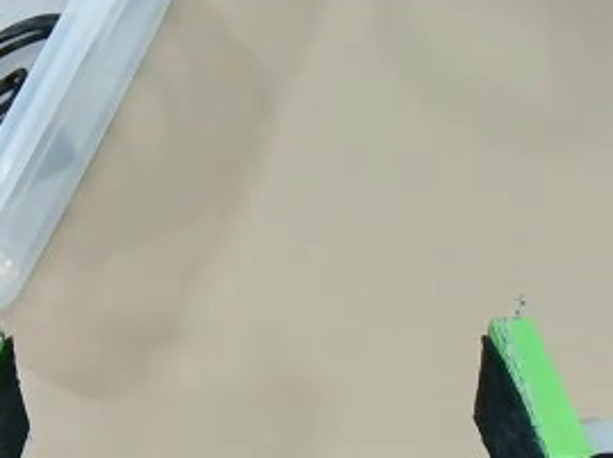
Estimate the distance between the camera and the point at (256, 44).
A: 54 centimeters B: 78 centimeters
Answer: A
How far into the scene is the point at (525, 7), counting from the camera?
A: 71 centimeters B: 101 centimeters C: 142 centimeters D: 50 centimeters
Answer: D
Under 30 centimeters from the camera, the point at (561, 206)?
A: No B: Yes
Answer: A
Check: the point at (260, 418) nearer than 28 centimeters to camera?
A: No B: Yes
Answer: A
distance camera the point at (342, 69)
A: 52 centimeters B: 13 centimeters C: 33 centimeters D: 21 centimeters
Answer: A
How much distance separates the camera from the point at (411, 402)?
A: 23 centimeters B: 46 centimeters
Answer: B
